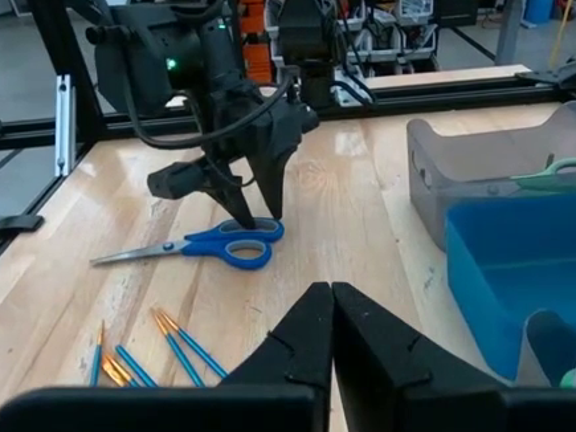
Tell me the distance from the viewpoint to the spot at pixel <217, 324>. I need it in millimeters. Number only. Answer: 350
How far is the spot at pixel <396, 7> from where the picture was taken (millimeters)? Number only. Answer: 2071
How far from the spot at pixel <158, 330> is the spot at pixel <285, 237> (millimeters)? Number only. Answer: 154
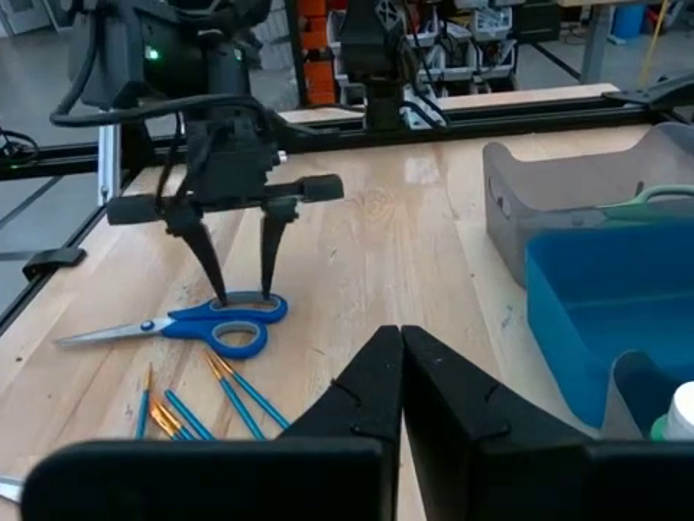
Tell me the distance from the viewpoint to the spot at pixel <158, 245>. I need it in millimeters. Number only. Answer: 512
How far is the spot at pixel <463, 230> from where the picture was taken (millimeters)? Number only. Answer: 470
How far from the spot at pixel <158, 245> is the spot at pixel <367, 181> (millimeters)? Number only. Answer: 255
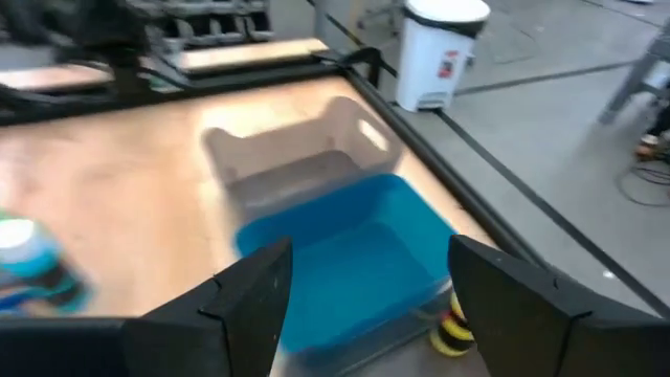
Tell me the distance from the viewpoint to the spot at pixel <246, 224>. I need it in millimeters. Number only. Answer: 307
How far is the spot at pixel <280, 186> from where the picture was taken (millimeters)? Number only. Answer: 433
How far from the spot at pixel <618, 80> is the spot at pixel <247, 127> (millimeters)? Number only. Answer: 3385
